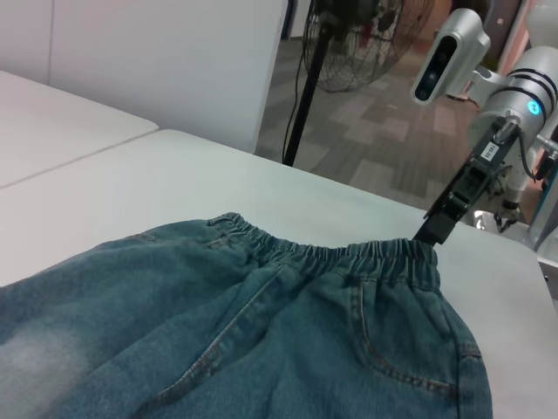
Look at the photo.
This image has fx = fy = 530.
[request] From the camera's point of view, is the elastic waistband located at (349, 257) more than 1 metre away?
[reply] No
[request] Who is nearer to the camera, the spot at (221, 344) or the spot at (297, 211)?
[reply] The spot at (221, 344), by the look of it.
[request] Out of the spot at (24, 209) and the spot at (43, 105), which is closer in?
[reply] The spot at (24, 209) is nearer the lens.
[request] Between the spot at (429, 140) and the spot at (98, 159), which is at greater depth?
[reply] The spot at (429, 140) is further.
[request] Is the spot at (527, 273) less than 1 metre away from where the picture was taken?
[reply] Yes
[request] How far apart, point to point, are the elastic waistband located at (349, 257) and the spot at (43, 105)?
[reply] Just about 0.571 metres.
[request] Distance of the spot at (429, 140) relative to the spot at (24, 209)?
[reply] That's roughly 3.639 metres.
